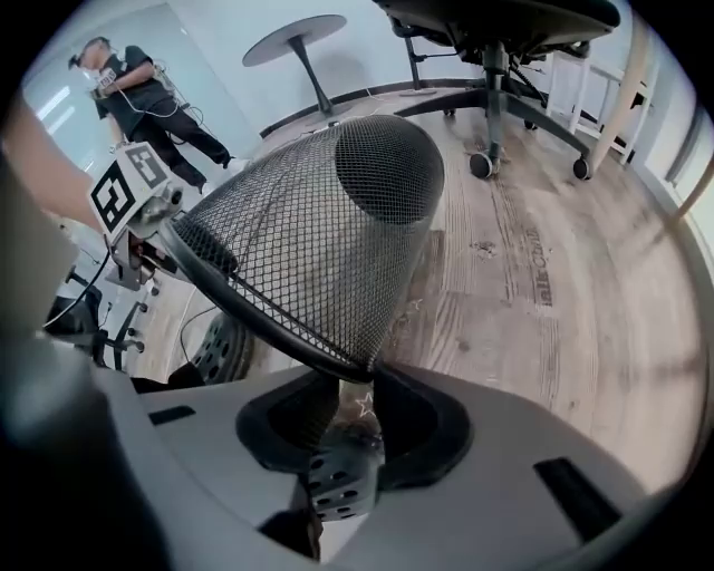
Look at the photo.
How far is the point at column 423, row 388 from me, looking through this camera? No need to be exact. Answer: 3 in
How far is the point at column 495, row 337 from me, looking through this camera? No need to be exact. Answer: 8 in
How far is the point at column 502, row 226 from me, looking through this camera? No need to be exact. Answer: 10 in
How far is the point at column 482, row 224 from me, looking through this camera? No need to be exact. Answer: 11 in
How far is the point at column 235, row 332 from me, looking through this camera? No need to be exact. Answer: 10 in
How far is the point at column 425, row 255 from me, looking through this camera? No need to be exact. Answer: 11 in
